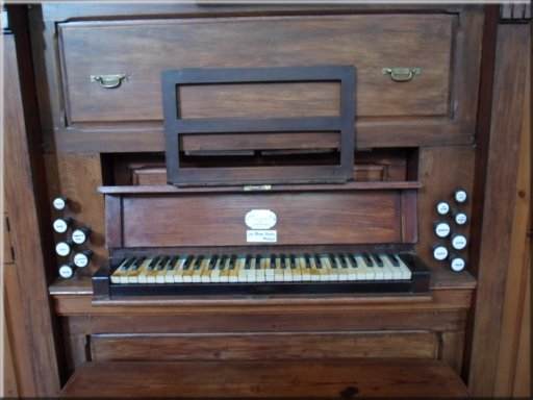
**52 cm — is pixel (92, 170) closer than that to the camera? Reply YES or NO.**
NO

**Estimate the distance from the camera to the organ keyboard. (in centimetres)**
113.7

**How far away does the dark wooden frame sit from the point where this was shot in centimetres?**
115.6

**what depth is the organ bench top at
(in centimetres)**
117.6

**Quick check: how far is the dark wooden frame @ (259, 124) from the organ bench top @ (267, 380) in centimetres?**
66.2

